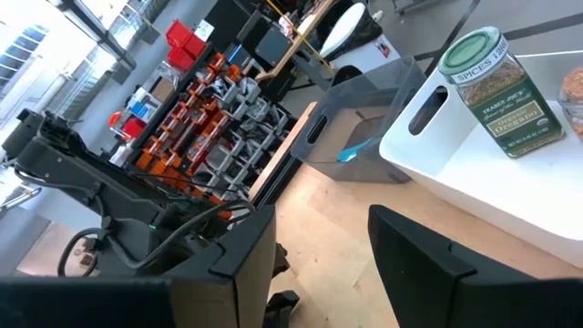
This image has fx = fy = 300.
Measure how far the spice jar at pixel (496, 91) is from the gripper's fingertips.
Roughly 7.5in.

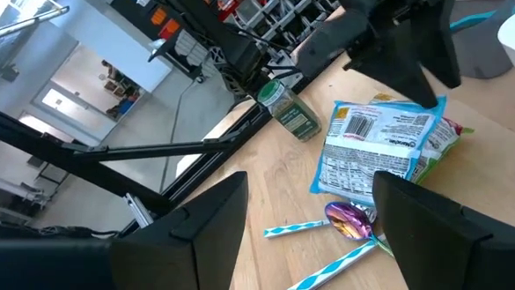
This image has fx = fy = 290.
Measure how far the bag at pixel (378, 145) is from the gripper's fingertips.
Roughly 7.2in.

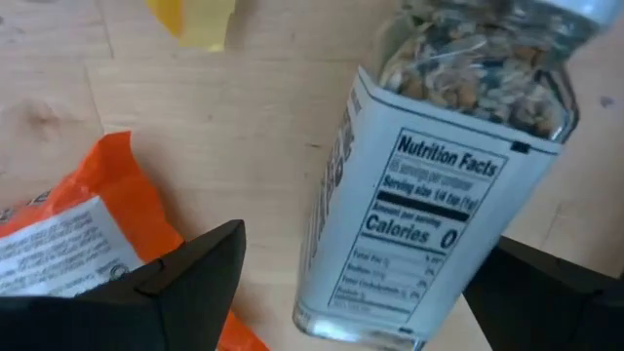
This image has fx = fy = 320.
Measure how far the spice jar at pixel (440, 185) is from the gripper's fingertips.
Roughly 1.8in.

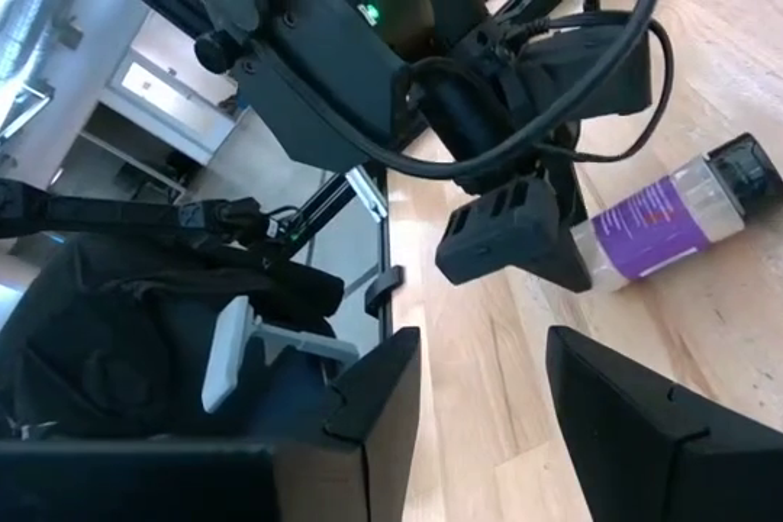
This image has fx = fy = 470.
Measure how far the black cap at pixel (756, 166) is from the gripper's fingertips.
Roughly 8.1in.

